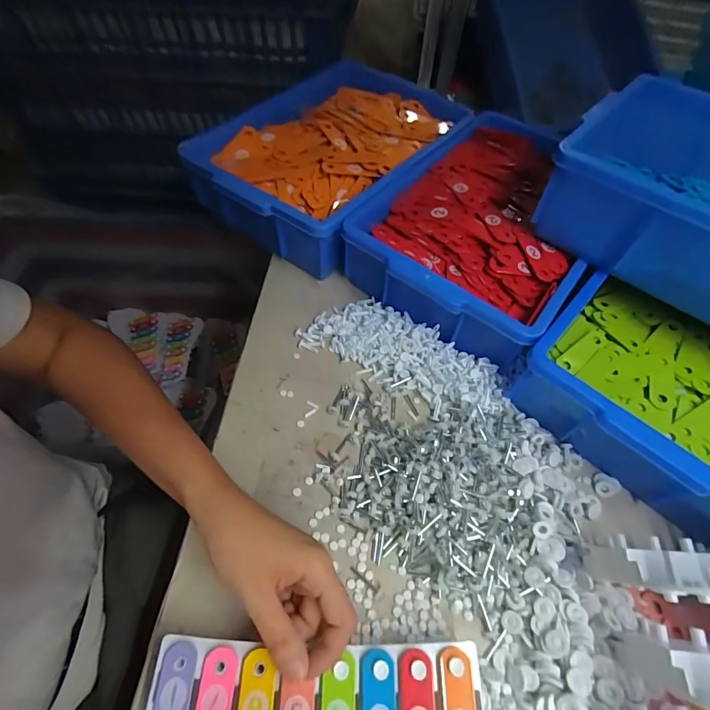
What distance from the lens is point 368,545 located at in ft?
1.141

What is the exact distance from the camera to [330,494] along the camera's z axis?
1.210 feet

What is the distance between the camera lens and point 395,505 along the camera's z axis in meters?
0.351

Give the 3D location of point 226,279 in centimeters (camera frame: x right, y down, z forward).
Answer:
(-35.7, -21.0, 108.9)

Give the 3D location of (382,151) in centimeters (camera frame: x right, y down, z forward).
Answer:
(3.5, -26.6, 51.0)

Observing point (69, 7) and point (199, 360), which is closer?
point (69, 7)

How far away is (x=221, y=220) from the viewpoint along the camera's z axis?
3.071 feet

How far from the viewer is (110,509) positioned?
16.21 inches

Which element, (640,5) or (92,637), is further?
(640,5)

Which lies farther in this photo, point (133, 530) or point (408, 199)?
point (408, 199)

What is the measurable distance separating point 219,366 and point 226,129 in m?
0.709

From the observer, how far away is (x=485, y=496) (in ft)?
1.131

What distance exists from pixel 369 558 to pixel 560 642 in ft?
0.506

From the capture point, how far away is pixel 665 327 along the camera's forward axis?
43.5 cm

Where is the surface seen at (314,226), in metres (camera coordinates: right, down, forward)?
(-0.044, -0.139, 0.424)

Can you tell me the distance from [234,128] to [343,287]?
269 mm

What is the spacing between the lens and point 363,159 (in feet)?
1.628

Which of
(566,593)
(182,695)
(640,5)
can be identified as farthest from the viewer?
(640,5)

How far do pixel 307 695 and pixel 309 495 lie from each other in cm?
14.4

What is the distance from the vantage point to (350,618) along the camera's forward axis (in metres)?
0.269

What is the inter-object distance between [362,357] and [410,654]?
0.893 feet

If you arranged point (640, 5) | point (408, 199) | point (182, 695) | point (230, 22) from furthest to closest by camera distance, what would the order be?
point (640, 5), point (230, 22), point (408, 199), point (182, 695)

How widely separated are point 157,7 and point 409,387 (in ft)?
2.748
